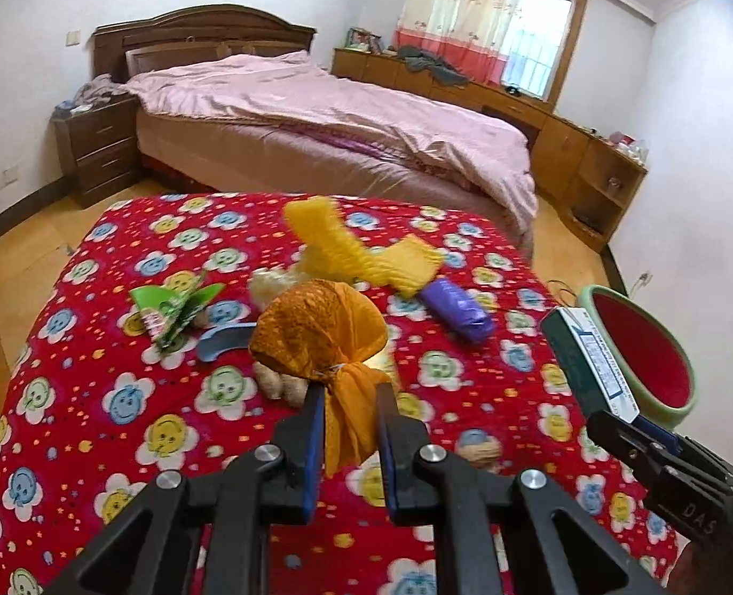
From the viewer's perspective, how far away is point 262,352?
10.5 cm

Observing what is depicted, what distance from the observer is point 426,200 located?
89.8 centimetres

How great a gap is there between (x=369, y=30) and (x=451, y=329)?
399.8 centimetres

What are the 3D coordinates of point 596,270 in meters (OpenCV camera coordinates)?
(1.594, -0.197, 1.865)

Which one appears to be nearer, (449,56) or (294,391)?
(294,391)

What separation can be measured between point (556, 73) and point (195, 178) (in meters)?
3.368

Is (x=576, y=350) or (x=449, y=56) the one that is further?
(x=449, y=56)

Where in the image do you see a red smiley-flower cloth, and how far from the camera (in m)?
(92, 434), 0.143 m

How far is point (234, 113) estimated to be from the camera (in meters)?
1.054

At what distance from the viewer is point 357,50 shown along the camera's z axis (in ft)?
9.134

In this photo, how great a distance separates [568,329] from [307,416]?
0.525 ft

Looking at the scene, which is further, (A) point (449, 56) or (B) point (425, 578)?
(A) point (449, 56)

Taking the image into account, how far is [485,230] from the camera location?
0.462 meters

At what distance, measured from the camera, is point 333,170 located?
964 mm

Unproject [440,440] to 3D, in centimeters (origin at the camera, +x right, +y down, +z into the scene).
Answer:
(5.0, 9.5, 20.2)

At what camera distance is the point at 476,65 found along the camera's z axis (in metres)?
2.575

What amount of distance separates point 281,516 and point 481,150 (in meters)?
1.003

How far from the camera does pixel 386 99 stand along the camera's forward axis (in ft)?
5.367
